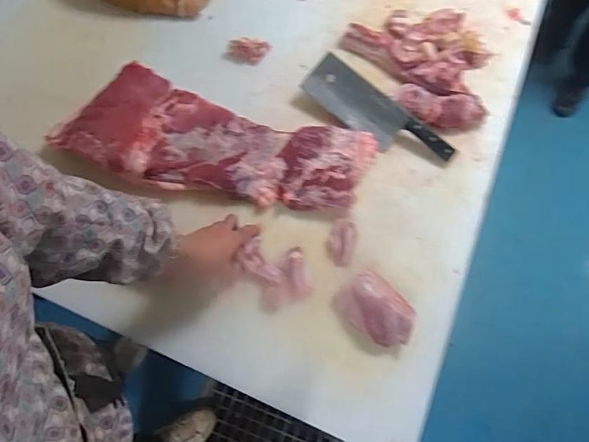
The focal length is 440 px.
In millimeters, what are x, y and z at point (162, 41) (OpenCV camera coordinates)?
(-299, -407, 1001)

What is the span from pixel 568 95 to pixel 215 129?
171.2 centimetres

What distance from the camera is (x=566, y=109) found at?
1.90 metres

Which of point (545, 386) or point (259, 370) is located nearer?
point (259, 370)

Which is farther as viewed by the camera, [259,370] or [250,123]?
[250,123]

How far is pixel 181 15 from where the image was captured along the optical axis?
3.366 feet

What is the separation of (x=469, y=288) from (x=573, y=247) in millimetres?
427

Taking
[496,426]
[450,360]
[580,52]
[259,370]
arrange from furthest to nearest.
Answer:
[580,52], [450,360], [496,426], [259,370]

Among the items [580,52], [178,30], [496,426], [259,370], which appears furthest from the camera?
[580,52]

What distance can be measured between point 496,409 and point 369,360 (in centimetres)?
102.8

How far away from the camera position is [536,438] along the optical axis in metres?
1.42

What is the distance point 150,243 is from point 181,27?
0.67 metres

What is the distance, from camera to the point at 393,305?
0.75 m

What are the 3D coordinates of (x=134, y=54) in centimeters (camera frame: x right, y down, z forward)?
(-35.9, -37.2, 98.4)

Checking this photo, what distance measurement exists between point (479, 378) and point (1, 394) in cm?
162.4

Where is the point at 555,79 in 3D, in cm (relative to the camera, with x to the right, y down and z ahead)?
(120.2, -65.0, 202.8)

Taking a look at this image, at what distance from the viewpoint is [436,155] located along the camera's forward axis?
3.014 feet

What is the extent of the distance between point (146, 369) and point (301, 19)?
3.766 feet

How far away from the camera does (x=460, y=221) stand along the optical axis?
2.908 ft

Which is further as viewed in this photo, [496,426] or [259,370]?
[496,426]

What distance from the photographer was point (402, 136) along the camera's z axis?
36.53 inches

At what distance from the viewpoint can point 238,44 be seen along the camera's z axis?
38.59 inches

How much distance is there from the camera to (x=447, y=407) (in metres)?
1.54
